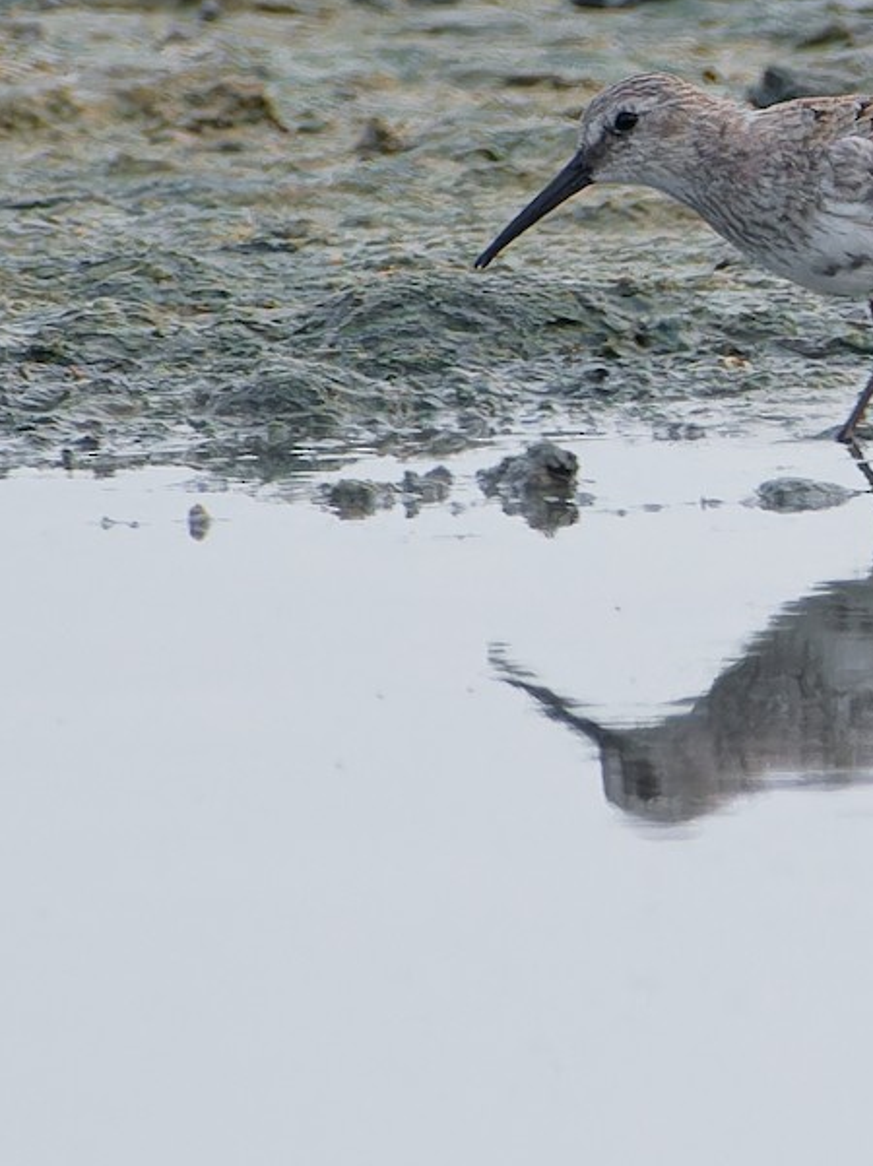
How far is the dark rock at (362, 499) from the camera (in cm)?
762.1
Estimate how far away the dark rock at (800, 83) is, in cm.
1068.0
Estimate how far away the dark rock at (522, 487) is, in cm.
760.2
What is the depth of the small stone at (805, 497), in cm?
762.5
